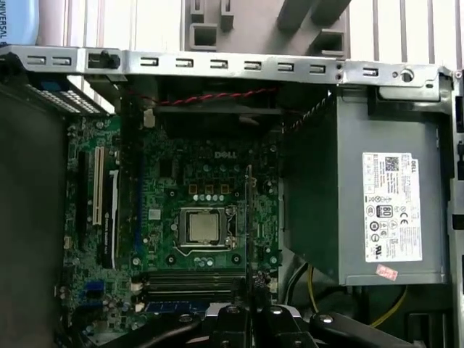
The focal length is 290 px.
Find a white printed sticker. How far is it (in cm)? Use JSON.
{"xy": [390, 174], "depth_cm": 20.6}
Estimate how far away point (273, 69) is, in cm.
18.9
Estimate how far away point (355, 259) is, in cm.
20.1
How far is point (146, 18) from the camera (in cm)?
35.5
